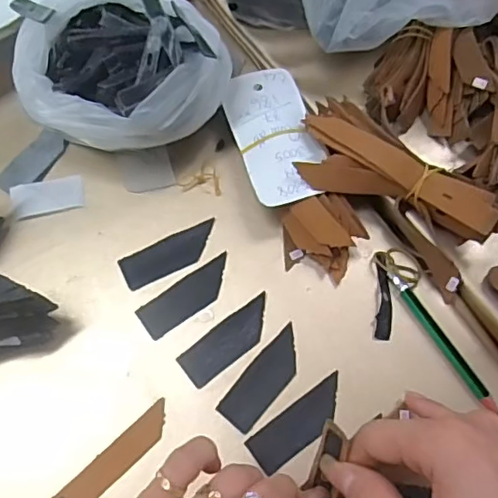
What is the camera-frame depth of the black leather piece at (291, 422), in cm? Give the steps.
Opposite edges: (246, 447), (338, 373)
Real size across the view ≈ 6.7 cm
Size in the image = √((338 − 246)² + (447 − 373)²) = 118 px
Focal length ≈ 570 px
Depth = focal length × real size / size in the image = 570 × 6.7 / 118 = 32.4 cm
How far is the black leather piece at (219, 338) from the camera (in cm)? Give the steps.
Opposite edges: (178, 363), (265, 294)
Real size across the view ≈ 6.6 cm
Size in the image = √((265 − 178)² + (363 − 294)²) = 111 px
Depth = focal length × real size / size in the image = 570 × 6.6 / 111 = 33.9 cm
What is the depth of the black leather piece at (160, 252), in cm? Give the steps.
Opposite edges: (119, 266), (214, 222)
Real size across the view ≈ 6.7 cm
Size in the image = √((214 − 119)² + (266 − 222)²) = 105 px
Depth = focal length × real size / size in the image = 570 × 6.7 / 105 = 36.4 cm
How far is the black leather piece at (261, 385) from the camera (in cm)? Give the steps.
Opposite edges: (291, 323), (217, 412)
Real size across the view ≈ 6.7 cm
Size in the image = √((291 − 217)² + (412 − 323)²) = 116 px
Depth = focal length × real size / size in the image = 570 × 6.7 / 116 = 32.9 cm
